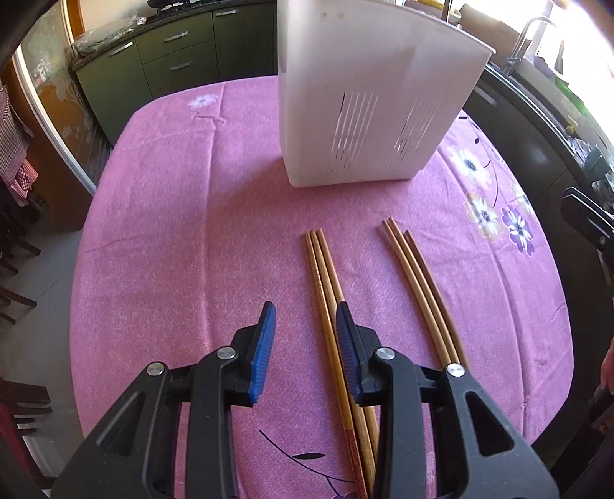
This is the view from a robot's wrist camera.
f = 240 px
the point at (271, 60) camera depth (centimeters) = 125.7
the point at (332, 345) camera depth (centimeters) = 14.5
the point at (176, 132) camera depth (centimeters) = 22.7
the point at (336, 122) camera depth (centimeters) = 13.4
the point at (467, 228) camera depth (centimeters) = 19.6
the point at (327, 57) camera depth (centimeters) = 8.9
